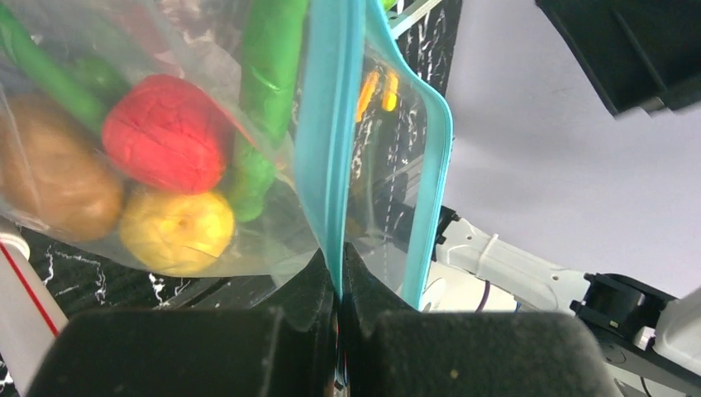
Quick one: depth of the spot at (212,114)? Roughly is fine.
22 cm.
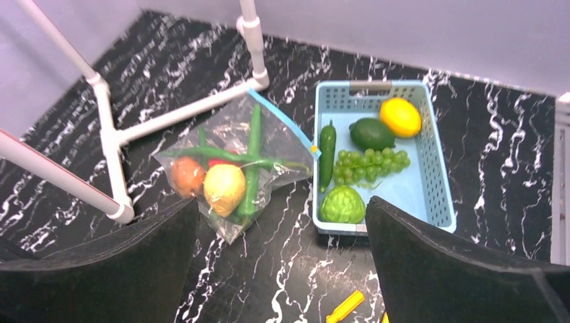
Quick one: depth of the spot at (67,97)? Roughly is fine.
75 cm.
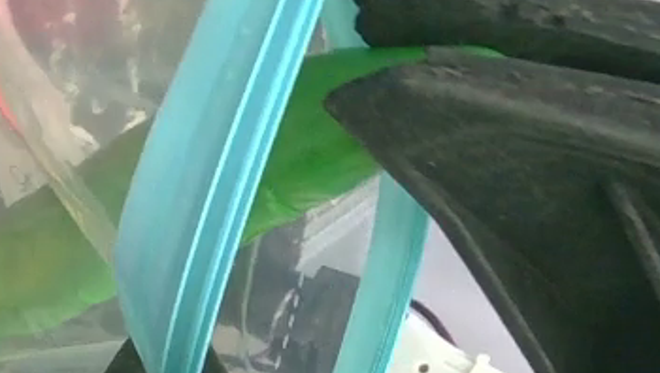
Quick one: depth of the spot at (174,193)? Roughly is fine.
11 cm.
